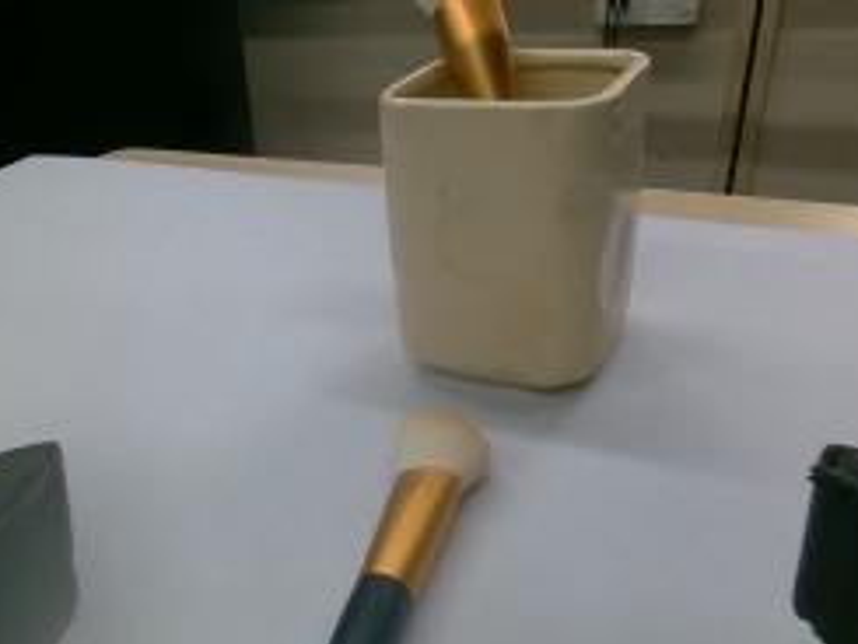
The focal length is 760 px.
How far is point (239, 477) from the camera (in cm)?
27.3
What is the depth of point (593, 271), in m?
0.262
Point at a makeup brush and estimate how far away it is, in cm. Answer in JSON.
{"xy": [439, 442], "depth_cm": 24.5}
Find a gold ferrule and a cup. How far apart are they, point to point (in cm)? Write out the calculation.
Gold ferrule: pixel (418, 516), depth ≈ 22.5 cm
Cup: pixel (509, 169), depth ≈ 24.4 cm
Offset in the image plane ≈ 11.3 cm
Depth offset = 24.4 − 22.5 = 1.9 cm
Distance = √(offset in the image plane² + depth offset²) = √(11.3² + 1.9²) = 11.5 cm
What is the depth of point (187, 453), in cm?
28.8
